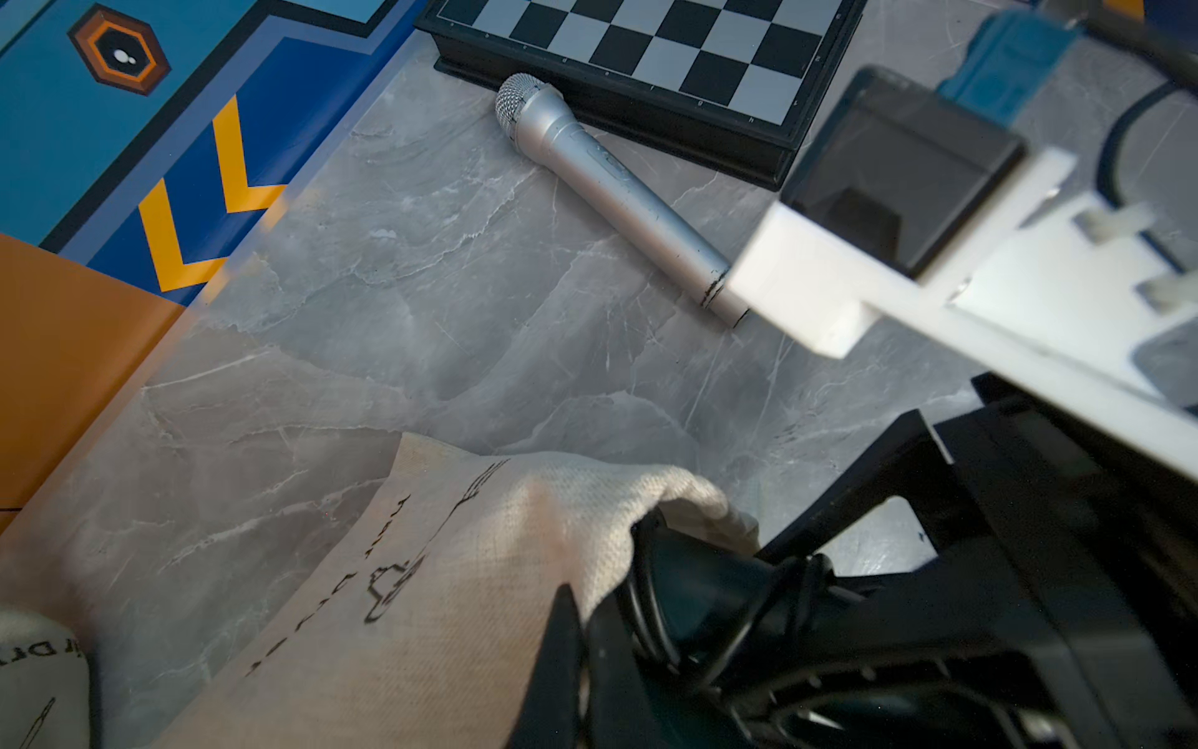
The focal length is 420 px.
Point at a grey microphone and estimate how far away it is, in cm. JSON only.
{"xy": [543, 128], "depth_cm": 29.3}
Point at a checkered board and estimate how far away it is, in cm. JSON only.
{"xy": [730, 53], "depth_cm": 28.7}
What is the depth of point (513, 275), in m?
0.314
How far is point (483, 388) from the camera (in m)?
0.295
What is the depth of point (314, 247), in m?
0.350
